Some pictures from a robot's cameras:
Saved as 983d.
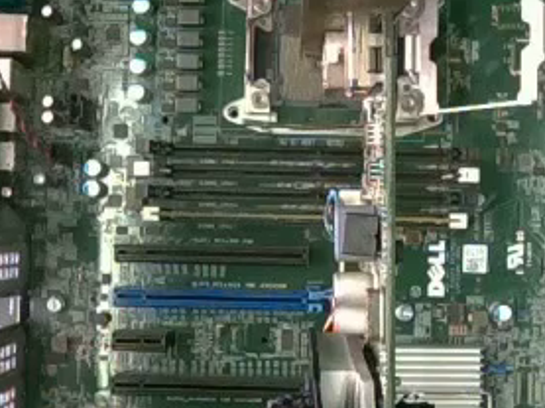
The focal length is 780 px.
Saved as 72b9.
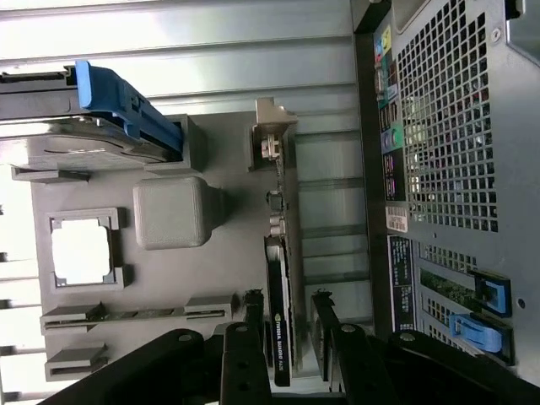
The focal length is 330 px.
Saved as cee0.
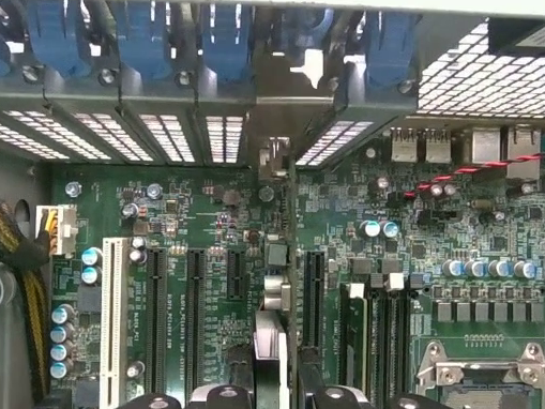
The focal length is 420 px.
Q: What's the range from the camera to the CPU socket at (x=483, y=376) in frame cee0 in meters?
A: About 0.227 m.
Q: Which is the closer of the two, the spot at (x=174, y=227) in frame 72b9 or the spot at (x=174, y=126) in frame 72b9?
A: The spot at (x=174, y=227) in frame 72b9.
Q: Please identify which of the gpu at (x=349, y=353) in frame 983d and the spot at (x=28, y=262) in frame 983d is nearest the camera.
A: The gpu at (x=349, y=353) in frame 983d.
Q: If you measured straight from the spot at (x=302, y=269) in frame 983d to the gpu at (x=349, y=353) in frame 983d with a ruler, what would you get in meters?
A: About 0.214 m.
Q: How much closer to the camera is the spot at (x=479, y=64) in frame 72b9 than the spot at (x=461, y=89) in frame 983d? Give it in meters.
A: 0.224 m.
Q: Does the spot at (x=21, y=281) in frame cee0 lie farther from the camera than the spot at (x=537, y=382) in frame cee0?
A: No.
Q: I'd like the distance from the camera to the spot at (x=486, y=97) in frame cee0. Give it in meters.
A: About 0.173 m.
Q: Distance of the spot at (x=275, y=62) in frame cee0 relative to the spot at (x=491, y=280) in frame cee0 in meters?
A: About 0.185 m.
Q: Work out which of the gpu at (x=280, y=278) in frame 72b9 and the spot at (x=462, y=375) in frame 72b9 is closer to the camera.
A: The spot at (x=462, y=375) in frame 72b9.
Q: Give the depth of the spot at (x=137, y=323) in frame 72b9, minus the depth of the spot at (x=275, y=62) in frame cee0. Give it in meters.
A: 0.153 m.
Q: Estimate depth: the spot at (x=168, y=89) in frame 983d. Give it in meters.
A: About 0.372 m.
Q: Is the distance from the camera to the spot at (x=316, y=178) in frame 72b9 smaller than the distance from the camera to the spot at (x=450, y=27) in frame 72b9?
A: No.
